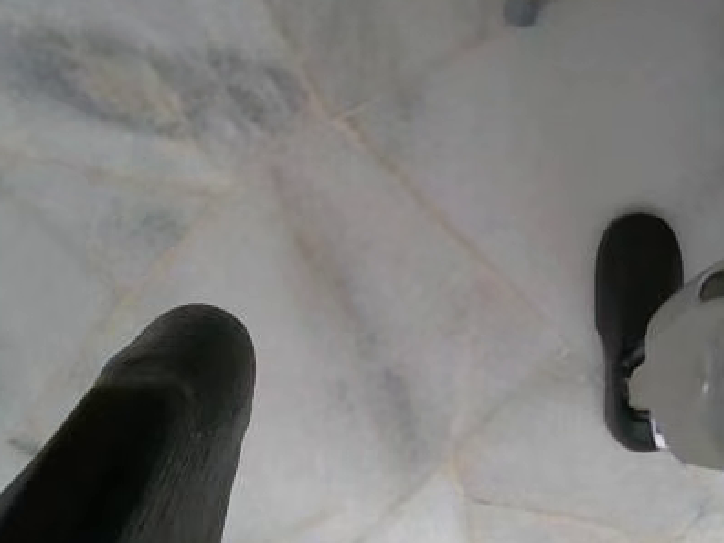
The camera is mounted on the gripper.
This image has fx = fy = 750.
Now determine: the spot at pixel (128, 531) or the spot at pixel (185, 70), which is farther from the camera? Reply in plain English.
It would be the spot at pixel (185, 70).

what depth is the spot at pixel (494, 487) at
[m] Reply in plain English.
Depth: 0.603 m.

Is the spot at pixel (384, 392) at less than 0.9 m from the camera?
Yes

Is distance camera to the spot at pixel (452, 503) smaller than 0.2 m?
No

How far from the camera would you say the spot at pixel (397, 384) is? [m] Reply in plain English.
I'd estimate 0.614 m.

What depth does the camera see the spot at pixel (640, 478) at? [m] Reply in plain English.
The spot at pixel (640, 478) sits about 0.577 m away.

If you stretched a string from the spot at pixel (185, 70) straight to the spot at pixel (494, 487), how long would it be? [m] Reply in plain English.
It comes to 0.425 m.

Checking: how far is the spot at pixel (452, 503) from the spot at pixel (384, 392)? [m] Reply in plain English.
Estimated: 0.110 m.

